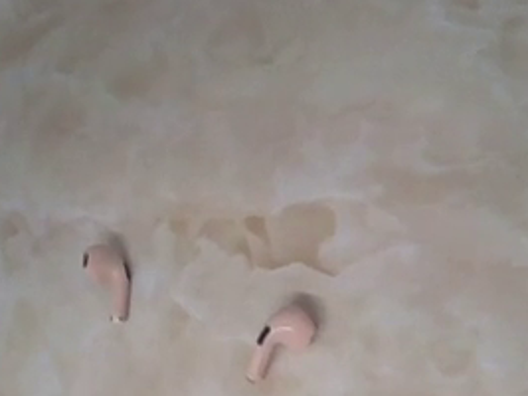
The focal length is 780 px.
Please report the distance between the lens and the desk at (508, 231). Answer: 25.3 centimetres
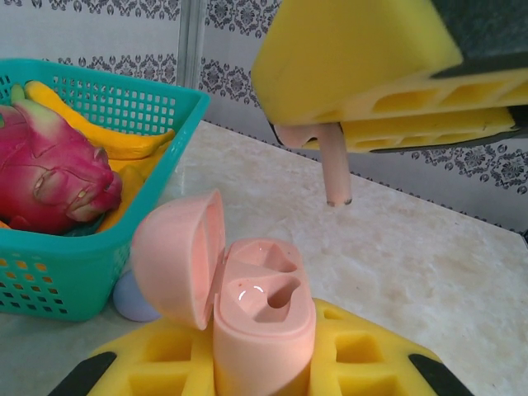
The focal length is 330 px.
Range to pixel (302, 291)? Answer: 7.3 centimetres
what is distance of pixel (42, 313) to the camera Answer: 22.5 centimetres
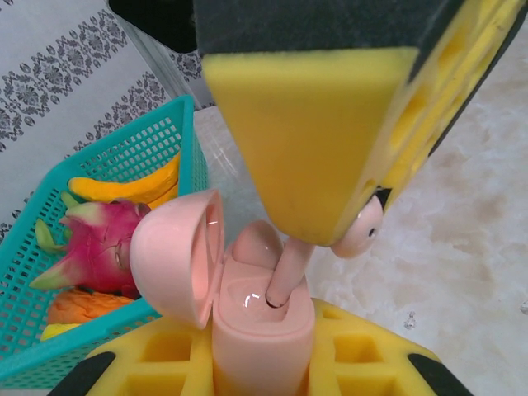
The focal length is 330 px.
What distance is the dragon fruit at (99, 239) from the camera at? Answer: 31.7 centimetres
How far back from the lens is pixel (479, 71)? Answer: 7.6 centimetres
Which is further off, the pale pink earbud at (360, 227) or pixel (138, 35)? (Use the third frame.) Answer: pixel (138, 35)
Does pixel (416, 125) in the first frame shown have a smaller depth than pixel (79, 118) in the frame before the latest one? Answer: yes
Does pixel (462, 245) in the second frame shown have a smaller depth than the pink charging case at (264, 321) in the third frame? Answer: no
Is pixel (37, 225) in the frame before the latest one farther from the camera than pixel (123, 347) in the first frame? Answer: no
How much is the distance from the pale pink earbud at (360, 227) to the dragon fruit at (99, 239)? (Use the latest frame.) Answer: 30.8 centimetres
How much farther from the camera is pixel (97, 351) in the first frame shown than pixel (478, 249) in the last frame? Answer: 8.3 centimetres
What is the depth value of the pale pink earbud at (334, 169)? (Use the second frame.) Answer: 7.7 centimetres
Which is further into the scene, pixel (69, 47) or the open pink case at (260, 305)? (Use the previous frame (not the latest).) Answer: pixel (69, 47)
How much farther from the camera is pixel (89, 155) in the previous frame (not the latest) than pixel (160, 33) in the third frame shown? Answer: 15.1 centimetres
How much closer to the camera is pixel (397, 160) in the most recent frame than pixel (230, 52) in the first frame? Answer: 26.6 centimetres
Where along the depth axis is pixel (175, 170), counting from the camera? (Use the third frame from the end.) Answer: 33.3 centimetres
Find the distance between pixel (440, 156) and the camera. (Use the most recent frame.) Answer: 32.3 centimetres
